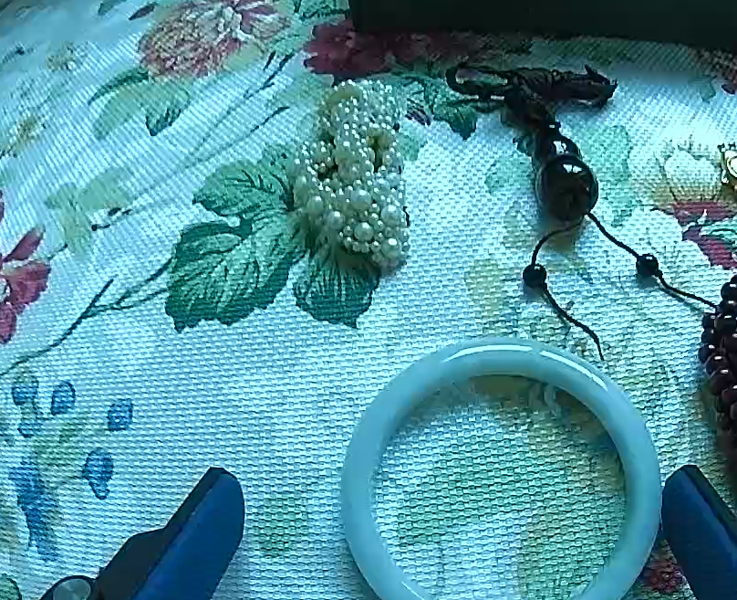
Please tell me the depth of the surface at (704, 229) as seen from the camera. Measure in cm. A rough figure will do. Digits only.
14

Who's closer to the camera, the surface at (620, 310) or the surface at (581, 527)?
surface at (581, 527)

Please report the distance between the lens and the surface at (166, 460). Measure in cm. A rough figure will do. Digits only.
13

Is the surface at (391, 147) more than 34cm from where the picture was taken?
no

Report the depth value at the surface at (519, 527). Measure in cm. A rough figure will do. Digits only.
11

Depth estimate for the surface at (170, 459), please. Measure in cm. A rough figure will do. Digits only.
13

